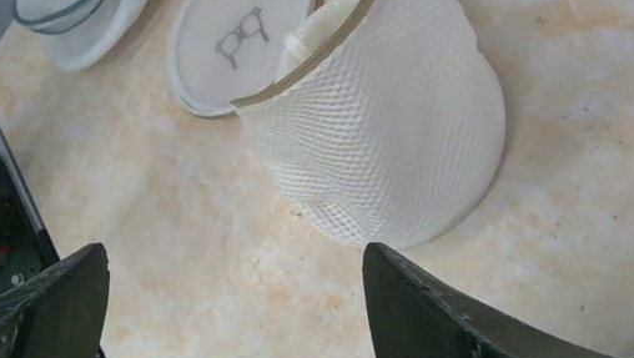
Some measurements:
Of the two, point [243, 342] and point [502, 243], the one nearest the camera is point [502, 243].
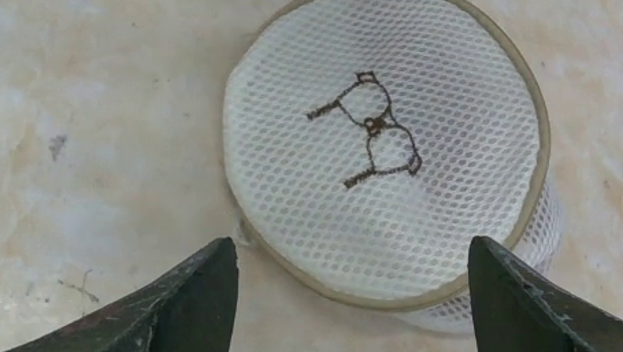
Of the two, point [182, 86] and point [63, 263], the one nearest the camera is point [63, 263].
